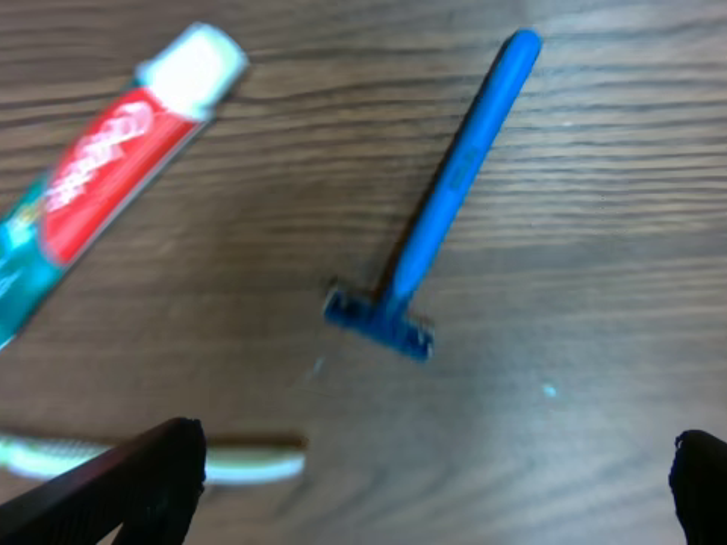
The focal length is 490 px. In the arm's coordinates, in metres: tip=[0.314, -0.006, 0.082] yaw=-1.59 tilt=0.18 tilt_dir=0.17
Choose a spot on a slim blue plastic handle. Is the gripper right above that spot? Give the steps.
Slim blue plastic handle: pixel (506, 77)
Where the gripper would land: (442, 296)
Offset right in the picture: about 0.019 m
Offset up in the picture: about 0.074 m
Picture right, in the arm's axes = (cos(yaw), sin(yaw)) = (cos(-1.59), sin(-1.59)) = (-0.019, -1.000)
Picture up, in the arm's axes = (-sin(yaw), cos(yaw)) = (1.000, -0.019)
Move = offset right * picture right + offset up * picture up = 0.019 * (-0.019, -1.000) + 0.074 * (1.000, -0.019) = (0.074, -0.020) m
Target = tip + move = (0.314, -0.006) + (0.074, -0.020) = (0.388, -0.026) m
Distance to move = sqrt(0.074^2 + (-0.020)^2) = 0.077 m
Lined up (within 0.02 m)? 0.077 >= 0.02, so no
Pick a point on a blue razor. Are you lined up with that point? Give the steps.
Blue razor: pixel (379, 320)
Where the gripper would land: (442, 296)
Offset right in the picture: about -0.021 m
Offset up in the picture: about -0.005 m
Picture right, in the arm's axes = (cos(yaw), sin(yaw)) = (cos(-1.59), sin(-1.59)) = (-0.019, -1.000)
Picture up, in the arm's axes = (-sin(yaw), cos(yaw)) = (1.000, -0.019)
Move = offset right * picture right + offset up * picture up = -0.021 * (-0.019, -1.000) + (-0.005) * (1.000, -0.019) = (-0.005, 0.021) m
Target = tip + move = (0.314, -0.006) + (-0.005, 0.021) = (0.309, 0.015) m
Distance to move = sqrt((-0.005)^2 + 0.021^2) = 0.022 m
Lined up (within 0.02 m)? 0.022 >= 0.02, so no
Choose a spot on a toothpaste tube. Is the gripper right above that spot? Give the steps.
Toothpaste tube: pixel (5, 274)
Where the gripper would land: (442, 296)
Offset right in the picture: about -0.153 m
Offset up in the picture: about 0.008 m
Picture right, in the arm's axes = (cos(yaw), sin(yaw)) = (cos(-1.59), sin(-1.59)) = (-0.019, -1.000)
Picture up, in the arm's axes = (-sin(yaw), cos(yaw)) = (1.000, -0.019)
Move = offset right * picture right + offset up * picture up = -0.153 * (-0.019, -1.000) + 0.008 * (1.000, -0.019) = (0.011, 0.153) m
Target = tip + move = (0.314, -0.006) + (0.011, 0.153) = (0.325, 0.147) m
Distance to move = sqrt(0.011^2 + 0.153^2) = 0.153 m
Lined up (within 0.02 m)? 0.153 >= 0.02, so no
